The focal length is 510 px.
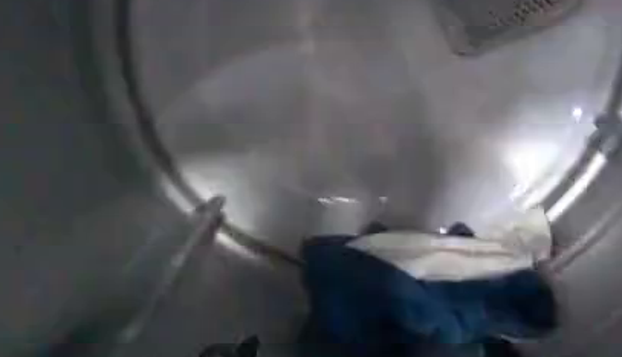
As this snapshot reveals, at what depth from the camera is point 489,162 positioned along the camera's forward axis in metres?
0.631

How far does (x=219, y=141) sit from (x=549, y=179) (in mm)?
415

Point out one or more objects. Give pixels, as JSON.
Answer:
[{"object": "navy-and-white clothes", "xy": [425, 286]}]

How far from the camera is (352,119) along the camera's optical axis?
0.659 m

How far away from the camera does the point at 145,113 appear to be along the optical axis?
2.005ft

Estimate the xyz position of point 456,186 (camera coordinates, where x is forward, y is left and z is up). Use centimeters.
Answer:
(64.2, -18.8, -1.1)

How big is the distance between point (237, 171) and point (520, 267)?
0.363 meters

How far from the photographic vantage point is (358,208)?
0.671m

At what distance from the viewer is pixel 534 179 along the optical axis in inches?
24.03

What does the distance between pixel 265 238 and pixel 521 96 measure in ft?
1.204

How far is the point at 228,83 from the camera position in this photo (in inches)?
25.59

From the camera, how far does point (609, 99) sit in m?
0.561

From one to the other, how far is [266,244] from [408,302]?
0.201m

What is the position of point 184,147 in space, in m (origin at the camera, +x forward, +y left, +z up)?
(0.636, 0.155, 0.038)

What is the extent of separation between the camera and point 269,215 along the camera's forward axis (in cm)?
65.7
